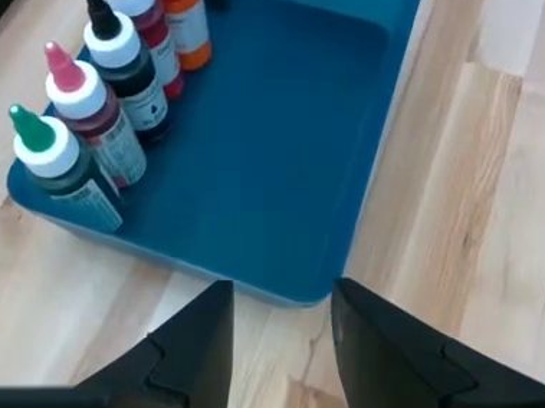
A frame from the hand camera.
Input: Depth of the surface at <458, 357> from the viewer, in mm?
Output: 68 mm
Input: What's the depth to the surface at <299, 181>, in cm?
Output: 32.0 cm
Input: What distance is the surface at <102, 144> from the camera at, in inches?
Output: 10.2 in
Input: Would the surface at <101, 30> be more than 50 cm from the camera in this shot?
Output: nope
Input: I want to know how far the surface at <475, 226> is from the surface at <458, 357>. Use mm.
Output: 264 mm
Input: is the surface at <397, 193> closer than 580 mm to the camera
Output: yep
